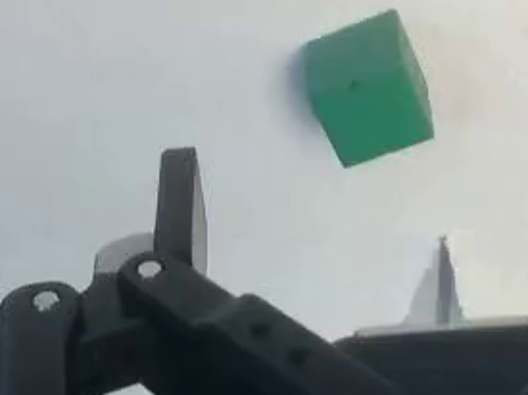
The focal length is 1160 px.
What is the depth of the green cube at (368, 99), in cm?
59.7
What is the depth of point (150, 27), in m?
0.601
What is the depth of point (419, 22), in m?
0.597
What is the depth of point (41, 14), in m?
0.596
